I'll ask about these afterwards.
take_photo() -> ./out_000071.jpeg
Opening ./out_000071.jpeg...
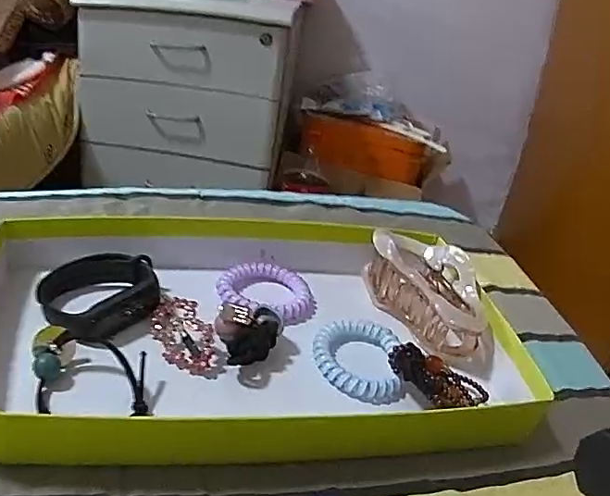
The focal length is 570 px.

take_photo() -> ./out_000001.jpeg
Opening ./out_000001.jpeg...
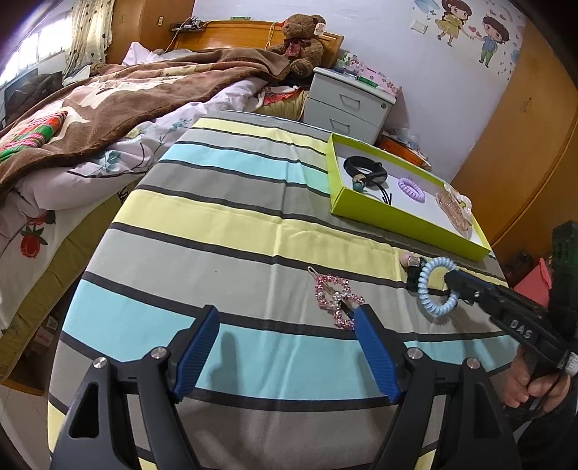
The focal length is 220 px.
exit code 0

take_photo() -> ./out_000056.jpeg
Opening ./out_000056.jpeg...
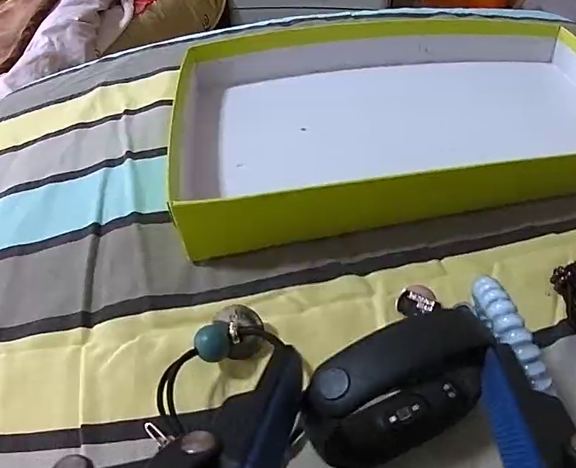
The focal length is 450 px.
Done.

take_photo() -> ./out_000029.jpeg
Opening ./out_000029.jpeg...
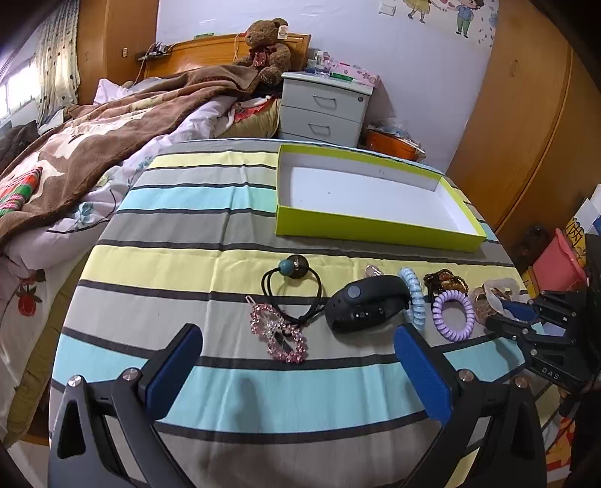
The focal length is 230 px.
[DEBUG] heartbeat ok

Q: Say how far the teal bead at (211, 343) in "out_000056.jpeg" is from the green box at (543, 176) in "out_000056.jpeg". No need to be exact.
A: The direct distance between the teal bead at (211, 343) in "out_000056.jpeg" and the green box at (543, 176) in "out_000056.jpeg" works out to 16 cm.
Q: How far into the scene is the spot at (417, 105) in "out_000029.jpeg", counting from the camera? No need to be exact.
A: Along the camera's viewing axis, the spot at (417, 105) in "out_000029.jpeg" is 103 cm out.
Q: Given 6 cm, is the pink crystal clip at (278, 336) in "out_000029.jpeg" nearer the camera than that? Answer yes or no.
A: no
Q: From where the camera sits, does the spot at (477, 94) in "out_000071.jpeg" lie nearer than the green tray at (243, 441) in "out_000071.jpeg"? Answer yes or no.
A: no
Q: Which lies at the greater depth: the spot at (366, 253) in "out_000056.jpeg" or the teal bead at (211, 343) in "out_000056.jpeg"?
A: Between the spot at (366, 253) in "out_000056.jpeg" and the teal bead at (211, 343) in "out_000056.jpeg", the object deeper in the scene is the spot at (366, 253) in "out_000056.jpeg".
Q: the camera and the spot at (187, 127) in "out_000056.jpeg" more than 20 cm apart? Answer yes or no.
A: yes
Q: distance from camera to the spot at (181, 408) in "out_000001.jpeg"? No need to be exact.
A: The camera sees the spot at (181, 408) in "out_000001.jpeg" at a depth of 9 cm.
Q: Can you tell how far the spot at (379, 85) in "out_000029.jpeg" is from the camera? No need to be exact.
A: From the lens, the spot at (379, 85) in "out_000029.jpeg" is about 102 cm away.
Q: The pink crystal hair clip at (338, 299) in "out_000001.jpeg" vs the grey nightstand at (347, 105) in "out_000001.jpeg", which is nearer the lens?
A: When the pink crystal hair clip at (338, 299) in "out_000001.jpeg" and the grey nightstand at (347, 105) in "out_000001.jpeg" are compared by distance to the camera, the closer is the pink crystal hair clip.
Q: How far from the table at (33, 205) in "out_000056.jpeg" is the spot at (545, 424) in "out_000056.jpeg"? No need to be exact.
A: The straight-line distance between the spot at (545, 424) in "out_000056.jpeg" and the table at (33, 205) in "out_000056.jpeg" is 26 cm.
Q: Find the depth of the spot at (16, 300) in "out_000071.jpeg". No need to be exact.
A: From where the picture was taken, the spot at (16, 300) in "out_000071.jpeg" is about 28 cm away.
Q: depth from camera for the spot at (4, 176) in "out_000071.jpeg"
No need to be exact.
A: Looking through the camera, the spot at (4, 176) in "out_000071.jpeg" is about 86 cm away.
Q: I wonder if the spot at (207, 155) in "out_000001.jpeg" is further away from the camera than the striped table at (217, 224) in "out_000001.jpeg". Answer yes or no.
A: yes
